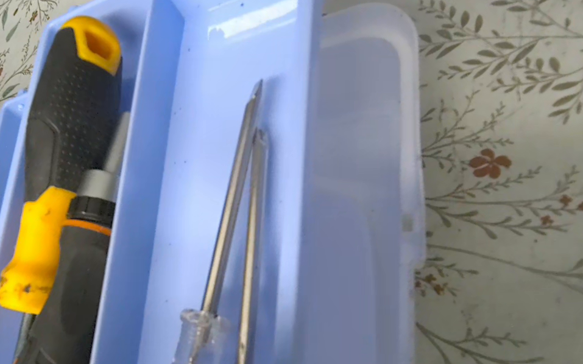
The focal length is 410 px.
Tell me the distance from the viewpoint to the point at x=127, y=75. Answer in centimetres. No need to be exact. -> 18 cm
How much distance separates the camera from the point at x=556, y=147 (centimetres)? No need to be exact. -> 21 cm
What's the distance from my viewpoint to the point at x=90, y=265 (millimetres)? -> 135 mm
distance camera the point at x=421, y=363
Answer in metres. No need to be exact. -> 0.19 m
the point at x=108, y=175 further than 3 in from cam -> yep
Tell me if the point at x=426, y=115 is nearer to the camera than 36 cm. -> yep
